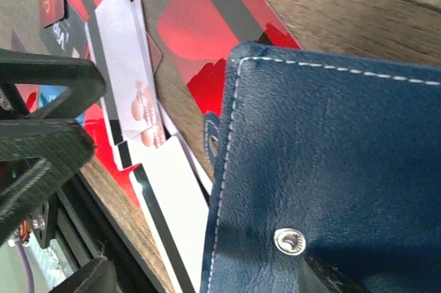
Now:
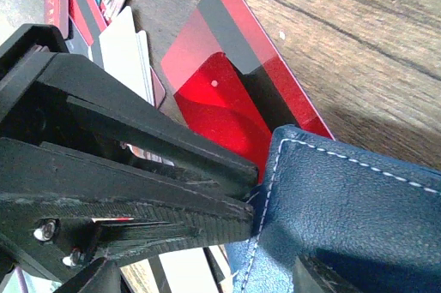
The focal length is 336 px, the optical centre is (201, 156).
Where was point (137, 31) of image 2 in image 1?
[132, 0]
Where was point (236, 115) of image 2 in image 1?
hidden
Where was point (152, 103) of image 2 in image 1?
[149, 67]
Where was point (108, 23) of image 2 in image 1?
out of view
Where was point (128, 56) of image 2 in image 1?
[124, 25]
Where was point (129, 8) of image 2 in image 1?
out of view
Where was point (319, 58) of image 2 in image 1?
out of view
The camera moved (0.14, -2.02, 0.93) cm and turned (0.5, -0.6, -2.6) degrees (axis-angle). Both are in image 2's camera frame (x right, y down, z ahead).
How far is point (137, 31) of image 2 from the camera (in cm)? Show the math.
Match in image 1: (132, 0)
Lens distortion: small
Without the rotation = (132, 0) rotated by (-0.5, 0.6, 2.6) degrees = (143, 1)
Shift in y = 1 − 31 = -30 px
Pixels from centre = 1 − 156 = -155 px
Depth = (focal length × move down − pixels from centre × move ahead) / shift = (336 × (-2.02) − (-155) × 0.93) / (-30) = (-678.72 − (-144.15)) / (-30) = -534.57 / (-30) = 17.8 cm
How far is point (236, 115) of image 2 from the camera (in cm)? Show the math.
Match in image 1: hidden, so can't triangulate
Depth ≈ 13.0 cm
